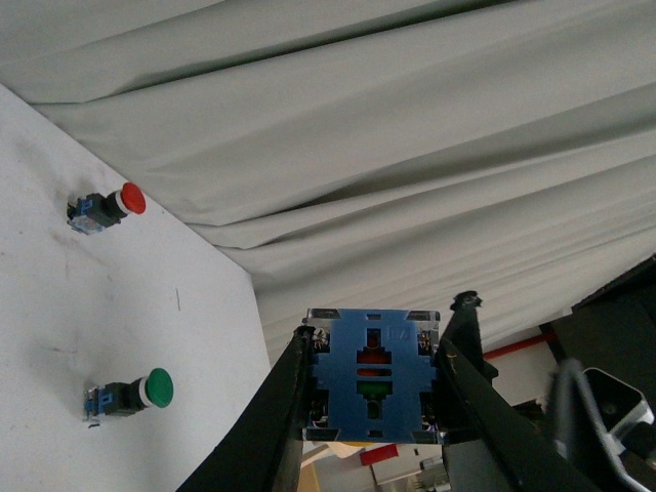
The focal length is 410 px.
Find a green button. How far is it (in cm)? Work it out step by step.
Location: (160, 383)
Edge pixels: (159, 368), (159, 407)
Apparent size = 407 − 368 = 39 px
Real size ≈ 3.6 cm
Distance = focal length × real size / apparent size = 410 × 3.6 / 39 = 37.8 cm
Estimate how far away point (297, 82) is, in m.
0.474
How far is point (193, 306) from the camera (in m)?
0.670
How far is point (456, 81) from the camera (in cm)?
53.7
